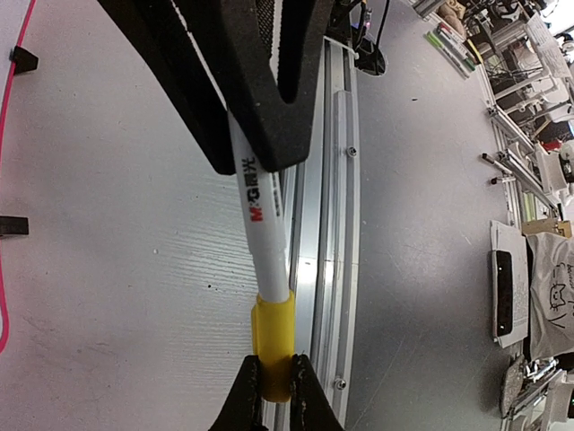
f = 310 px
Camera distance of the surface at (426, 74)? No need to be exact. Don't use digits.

forty-seven centimetres

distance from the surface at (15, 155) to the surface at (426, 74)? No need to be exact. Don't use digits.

sixty centimetres

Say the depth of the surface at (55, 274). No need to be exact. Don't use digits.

nineteen centimetres

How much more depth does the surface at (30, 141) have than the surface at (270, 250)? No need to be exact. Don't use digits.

twelve centimetres

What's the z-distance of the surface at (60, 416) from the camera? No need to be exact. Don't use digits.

sixteen centimetres

